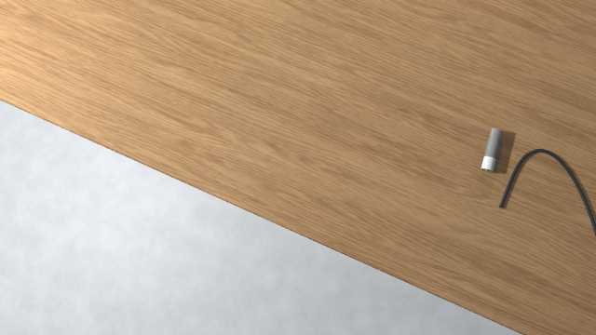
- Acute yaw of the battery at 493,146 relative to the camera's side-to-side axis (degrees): 74 deg
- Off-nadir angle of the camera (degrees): 9 deg
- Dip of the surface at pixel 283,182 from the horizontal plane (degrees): 0 deg
